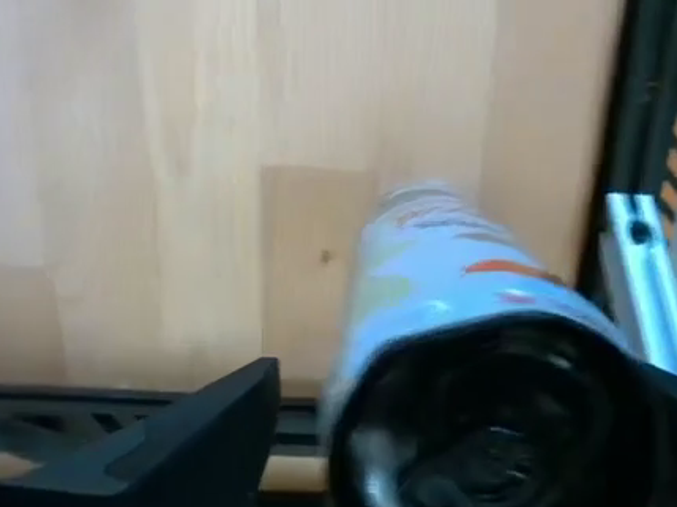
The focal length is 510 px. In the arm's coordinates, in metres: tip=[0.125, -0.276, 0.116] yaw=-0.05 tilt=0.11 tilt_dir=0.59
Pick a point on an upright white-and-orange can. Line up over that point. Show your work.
Upright white-and-orange can: at (428, 300)
Where the gripper would land: (441, 378)
Error right in the image ≈ -0.006 m
Error up in the image ≈ 0.024 m
Image right, in the arm's axes = (cos(yaw), sin(yaw)) = (cos(-0.05), sin(-0.05)) = (0.999, -0.050)
Image up, in the arm's axes = (-sin(yaw), cos(yaw)) = (0.050, 0.999)
Move = error right · image right + error up · image up = -0.006 · (0.999, -0.050) + 0.024 · (0.050, 0.999) = (-0.005, 0.024) m
Target = tip + move = (0.125, -0.276) + (-0.005, 0.024) = (0.120, -0.252) m
Length of the move = √((-0.005)² + 0.024²) = 0.025 m
Lined up before moving (within 0.02 m)? 0.025 ≥ 0.02, so no
